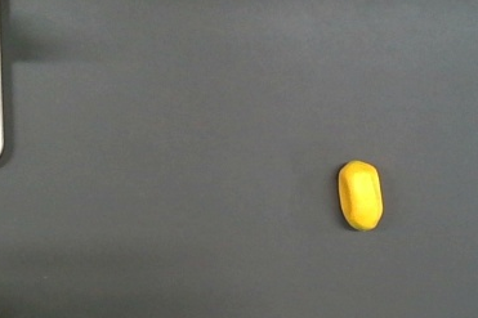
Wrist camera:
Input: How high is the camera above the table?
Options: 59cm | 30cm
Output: 59cm
